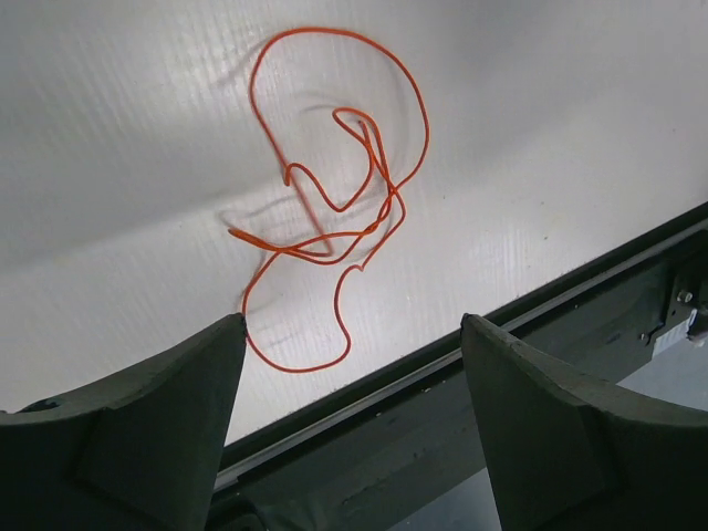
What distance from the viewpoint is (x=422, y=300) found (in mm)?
277

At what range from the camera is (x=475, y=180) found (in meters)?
0.257

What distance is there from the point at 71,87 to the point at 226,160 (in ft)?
0.198

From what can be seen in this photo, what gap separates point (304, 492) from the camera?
29.5cm

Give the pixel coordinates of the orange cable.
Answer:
(382, 194)

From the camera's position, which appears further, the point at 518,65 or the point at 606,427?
the point at 518,65

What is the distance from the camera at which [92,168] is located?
0.169 metres

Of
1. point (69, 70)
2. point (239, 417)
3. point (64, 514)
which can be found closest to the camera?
point (64, 514)

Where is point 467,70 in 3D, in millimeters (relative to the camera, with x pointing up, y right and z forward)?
(105, 58, 225)

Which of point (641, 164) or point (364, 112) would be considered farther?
point (641, 164)

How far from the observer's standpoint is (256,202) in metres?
0.204

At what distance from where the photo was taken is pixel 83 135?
0.163m

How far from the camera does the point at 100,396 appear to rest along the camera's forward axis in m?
0.077

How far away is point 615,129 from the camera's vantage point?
0.968 feet

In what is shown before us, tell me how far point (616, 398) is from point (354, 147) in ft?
0.554

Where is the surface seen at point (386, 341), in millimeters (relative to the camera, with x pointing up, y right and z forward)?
(-44, 19, 278)

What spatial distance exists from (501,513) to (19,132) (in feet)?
0.654

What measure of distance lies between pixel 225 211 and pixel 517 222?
7.46 inches
